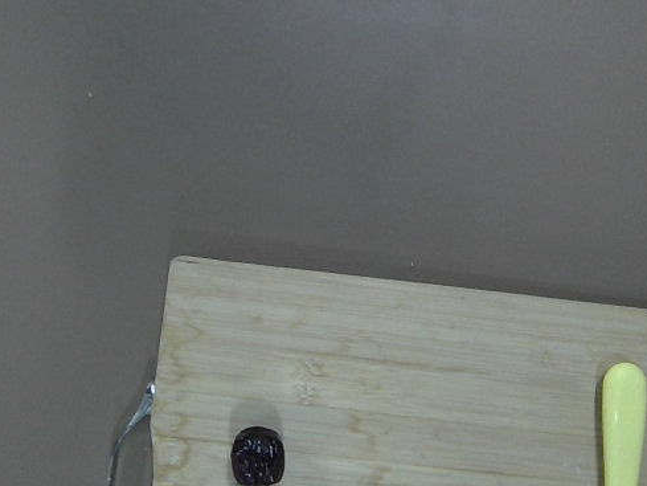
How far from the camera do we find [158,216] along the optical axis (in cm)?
30.9

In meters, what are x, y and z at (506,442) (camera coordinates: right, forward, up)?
(0.088, 0.295, -0.096)

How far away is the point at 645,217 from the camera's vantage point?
312 millimetres

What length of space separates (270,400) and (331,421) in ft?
0.101

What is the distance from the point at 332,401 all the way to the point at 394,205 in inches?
4.00

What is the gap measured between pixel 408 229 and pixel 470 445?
10.9 cm

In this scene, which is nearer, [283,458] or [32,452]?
[283,458]

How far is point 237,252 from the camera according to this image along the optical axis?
12.18 inches

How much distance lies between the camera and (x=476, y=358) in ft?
0.970

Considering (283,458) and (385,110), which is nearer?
(283,458)

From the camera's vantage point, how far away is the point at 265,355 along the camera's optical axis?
29.5 centimetres

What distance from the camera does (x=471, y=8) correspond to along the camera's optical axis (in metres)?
0.311

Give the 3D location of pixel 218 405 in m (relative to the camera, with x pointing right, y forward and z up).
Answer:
(-0.050, 0.294, -0.078)

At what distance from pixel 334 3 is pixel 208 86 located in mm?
77

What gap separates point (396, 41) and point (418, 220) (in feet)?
0.302

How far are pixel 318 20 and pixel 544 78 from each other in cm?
12.0

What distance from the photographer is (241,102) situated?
1.015 feet

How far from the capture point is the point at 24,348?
1.009ft

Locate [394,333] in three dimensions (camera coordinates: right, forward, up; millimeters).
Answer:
(34, 296, -43)

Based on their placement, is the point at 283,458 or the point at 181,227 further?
the point at 181,227

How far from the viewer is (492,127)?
0.311 meters
